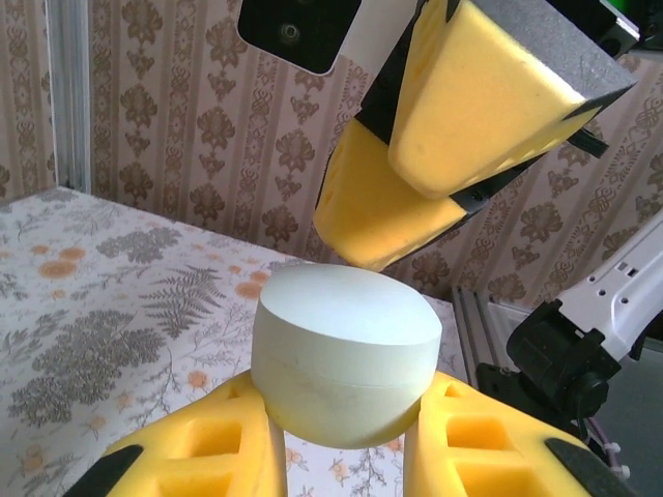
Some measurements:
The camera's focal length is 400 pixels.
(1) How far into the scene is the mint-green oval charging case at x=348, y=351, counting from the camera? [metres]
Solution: I'd say 0.067 m.
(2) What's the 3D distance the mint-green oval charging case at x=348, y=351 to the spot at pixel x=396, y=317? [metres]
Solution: Approximately 0.016 m.
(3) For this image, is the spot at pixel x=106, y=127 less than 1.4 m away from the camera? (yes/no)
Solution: Yes
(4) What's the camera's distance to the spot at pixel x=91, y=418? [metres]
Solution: 0.338 m or so.
